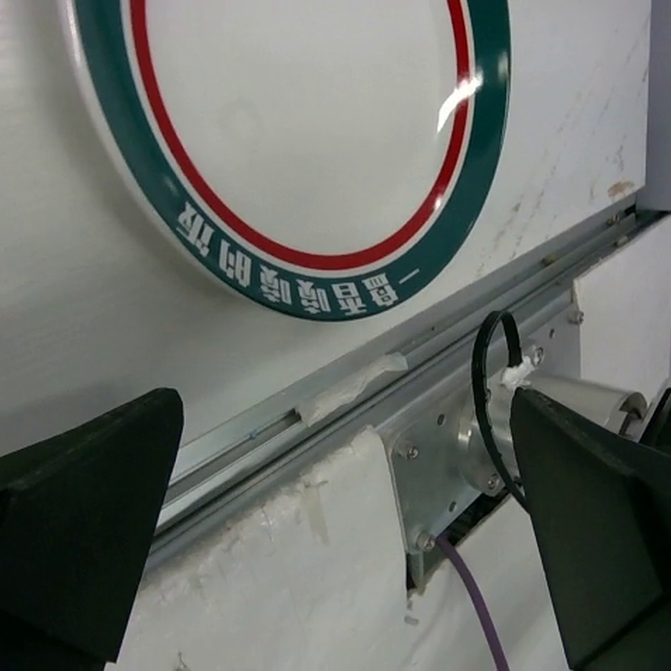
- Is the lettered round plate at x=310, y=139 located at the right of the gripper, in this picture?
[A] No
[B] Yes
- A
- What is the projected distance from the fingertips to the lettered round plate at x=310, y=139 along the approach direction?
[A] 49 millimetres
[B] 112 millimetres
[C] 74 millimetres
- B
